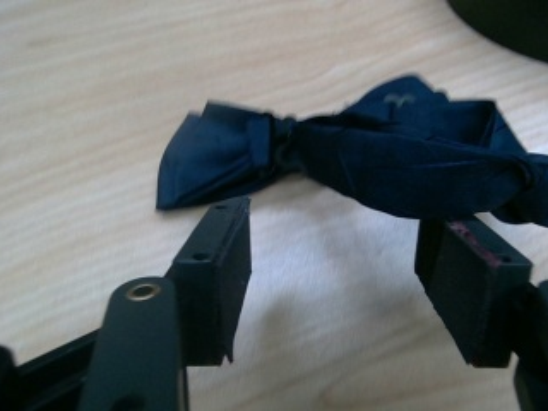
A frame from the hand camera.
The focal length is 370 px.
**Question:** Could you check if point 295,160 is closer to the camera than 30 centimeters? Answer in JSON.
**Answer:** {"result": true}

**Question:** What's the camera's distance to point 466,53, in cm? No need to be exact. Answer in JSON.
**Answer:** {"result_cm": 17}

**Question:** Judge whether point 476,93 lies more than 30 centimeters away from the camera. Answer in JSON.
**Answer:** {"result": false}

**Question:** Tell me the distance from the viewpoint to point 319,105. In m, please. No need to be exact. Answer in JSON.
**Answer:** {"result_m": 0.16}

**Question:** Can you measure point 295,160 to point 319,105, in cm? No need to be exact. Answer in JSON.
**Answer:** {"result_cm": 5}

